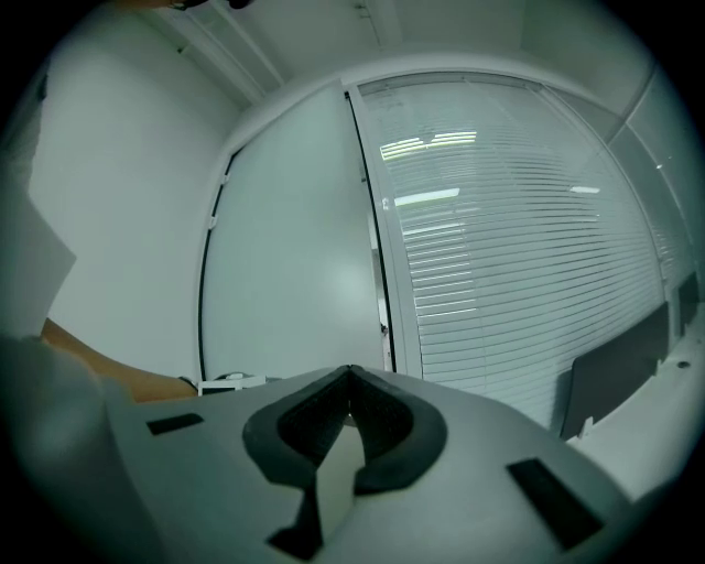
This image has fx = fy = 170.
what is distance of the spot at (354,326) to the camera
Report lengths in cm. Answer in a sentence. Relative to the camera, the spot at (354,326) sits at a depth of 40.8 cm.
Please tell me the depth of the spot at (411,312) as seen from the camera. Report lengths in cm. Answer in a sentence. The spot at (411,312) is at a depth of 35.2 cm.
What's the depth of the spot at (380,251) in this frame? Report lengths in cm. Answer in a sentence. From the lens, the spot at (380,251) is about 40.7 cm away.
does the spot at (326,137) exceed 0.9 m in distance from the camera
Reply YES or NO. NO
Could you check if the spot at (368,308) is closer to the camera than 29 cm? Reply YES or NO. NO
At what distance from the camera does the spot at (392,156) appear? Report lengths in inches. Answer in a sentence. Relative to the camera, the spot at (392,156) sits at a depth of 17.3 in.
